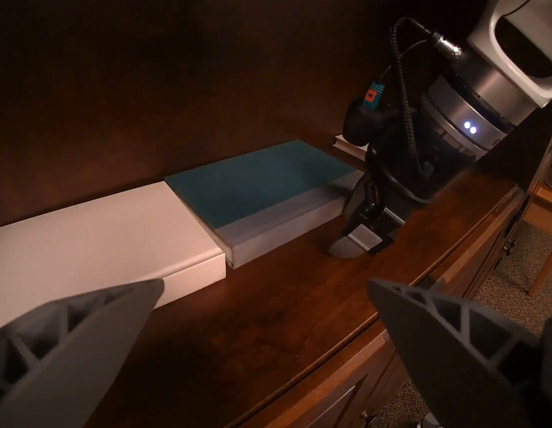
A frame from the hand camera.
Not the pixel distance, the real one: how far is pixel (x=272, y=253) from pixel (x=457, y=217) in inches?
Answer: approximately 10.9 inches
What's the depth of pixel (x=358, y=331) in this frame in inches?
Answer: approximately 11.0 inches
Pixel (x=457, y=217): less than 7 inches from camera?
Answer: nope
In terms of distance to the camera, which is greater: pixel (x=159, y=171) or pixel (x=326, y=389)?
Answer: pixel (x=159, y=171)
